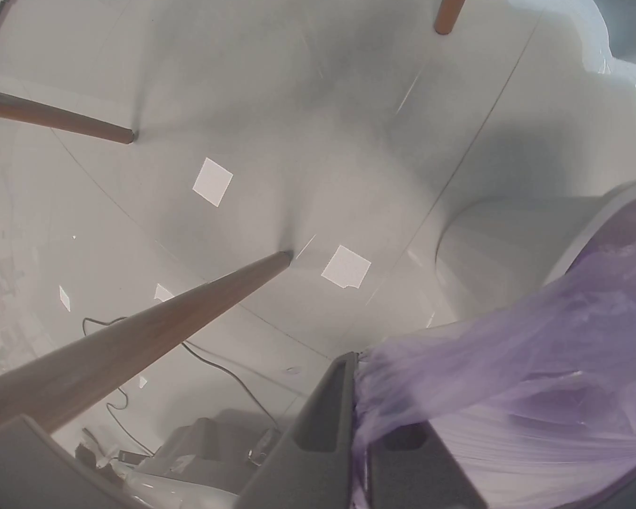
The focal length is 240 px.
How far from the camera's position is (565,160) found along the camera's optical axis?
9.35 inches

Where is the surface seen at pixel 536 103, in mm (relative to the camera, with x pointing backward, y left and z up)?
(-227, -318, 220)

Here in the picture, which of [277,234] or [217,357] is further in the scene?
[217,357]

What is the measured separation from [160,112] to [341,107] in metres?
0.329

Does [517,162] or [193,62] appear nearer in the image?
[517,162]

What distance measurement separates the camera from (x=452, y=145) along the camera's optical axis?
278 millimetres

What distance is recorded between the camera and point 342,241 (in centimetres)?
34.3

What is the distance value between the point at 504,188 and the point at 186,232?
50.4 centimetres

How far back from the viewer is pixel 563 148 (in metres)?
0.234

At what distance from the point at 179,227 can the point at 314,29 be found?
38.5 centimetres

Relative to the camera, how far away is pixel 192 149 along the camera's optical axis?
36.2 centimetres

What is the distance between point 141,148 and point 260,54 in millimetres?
278

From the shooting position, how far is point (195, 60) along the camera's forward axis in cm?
32.4

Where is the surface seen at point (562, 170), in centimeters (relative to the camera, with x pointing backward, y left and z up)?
(-24.3, -37.1, 12.2)

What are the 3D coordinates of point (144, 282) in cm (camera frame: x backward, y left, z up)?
(-44.8, 35.4, -6.2)

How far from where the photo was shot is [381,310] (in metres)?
0.353

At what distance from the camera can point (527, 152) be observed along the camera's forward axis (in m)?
0.252

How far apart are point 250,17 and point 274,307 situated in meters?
0.478

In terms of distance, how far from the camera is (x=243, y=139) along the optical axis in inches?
13.34

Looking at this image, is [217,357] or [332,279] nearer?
[332,279]

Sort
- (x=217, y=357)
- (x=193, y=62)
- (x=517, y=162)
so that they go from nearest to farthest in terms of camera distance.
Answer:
1. (x=517, y=162)
2. (x=193, y=62)
3. (x=217, y=357)

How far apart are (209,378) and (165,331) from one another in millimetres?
447

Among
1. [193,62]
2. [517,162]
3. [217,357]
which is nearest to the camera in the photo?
[517,162]
